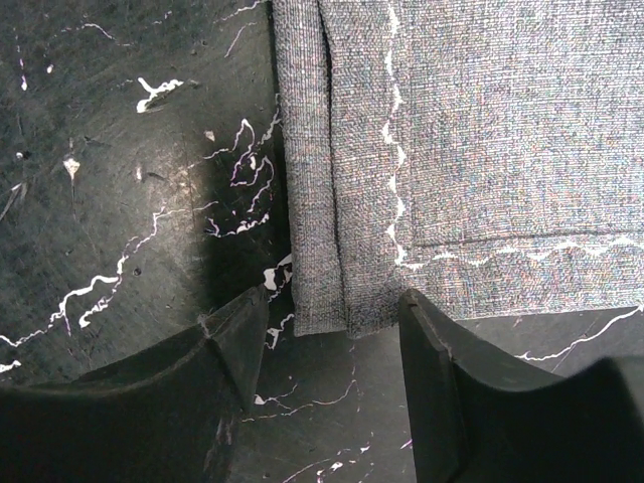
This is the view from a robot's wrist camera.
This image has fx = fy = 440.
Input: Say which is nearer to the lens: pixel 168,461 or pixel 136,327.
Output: pixel 168,461
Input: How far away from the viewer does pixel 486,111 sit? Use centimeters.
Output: 14.3
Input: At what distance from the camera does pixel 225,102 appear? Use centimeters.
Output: 13.8
